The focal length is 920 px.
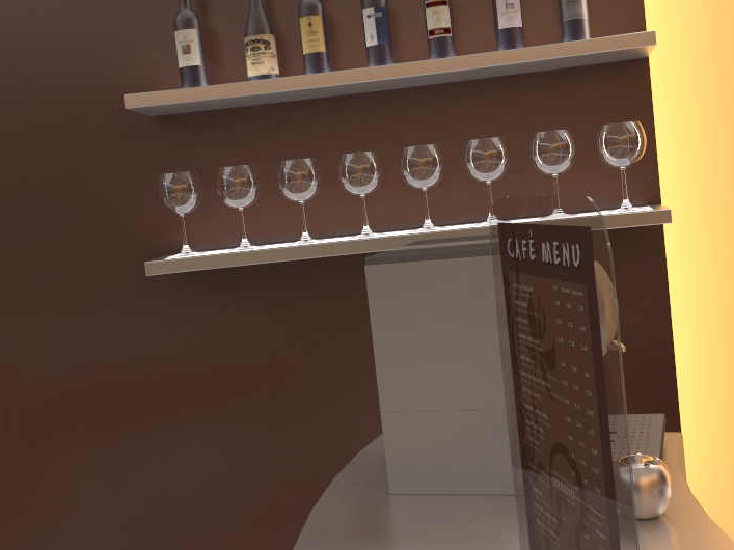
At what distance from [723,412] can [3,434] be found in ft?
7.59

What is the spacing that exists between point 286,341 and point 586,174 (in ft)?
3.10

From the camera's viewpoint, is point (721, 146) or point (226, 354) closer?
point (226, 354)

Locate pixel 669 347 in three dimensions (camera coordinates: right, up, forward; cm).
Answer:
(81, -19, 245)

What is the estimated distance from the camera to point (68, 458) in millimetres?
2626

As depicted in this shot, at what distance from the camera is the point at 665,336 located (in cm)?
245

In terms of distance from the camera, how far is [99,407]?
262 cm

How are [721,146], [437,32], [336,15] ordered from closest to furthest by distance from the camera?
[437,32] < [336,15] < [721,146]

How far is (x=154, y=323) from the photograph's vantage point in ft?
8.54

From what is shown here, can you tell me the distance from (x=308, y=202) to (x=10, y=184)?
2.69 ft

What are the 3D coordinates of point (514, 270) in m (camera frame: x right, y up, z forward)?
(0.13, 0.00, 0.84)

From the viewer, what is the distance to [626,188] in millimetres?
2307

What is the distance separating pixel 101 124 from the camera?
255cm

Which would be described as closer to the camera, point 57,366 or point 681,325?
point 57,366

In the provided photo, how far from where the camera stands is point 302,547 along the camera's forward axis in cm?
116

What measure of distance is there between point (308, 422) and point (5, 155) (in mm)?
1119

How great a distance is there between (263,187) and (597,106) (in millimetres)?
934

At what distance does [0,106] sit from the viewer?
8.30 feet

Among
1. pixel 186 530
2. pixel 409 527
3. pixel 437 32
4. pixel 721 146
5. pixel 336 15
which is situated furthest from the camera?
pixel 721 146

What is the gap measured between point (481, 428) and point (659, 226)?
4.46ft

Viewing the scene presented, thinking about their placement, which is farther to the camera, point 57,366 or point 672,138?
point 672,138

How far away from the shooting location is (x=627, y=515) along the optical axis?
0.67 meters

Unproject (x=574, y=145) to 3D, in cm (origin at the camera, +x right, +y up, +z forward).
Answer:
(52, 33, 230)
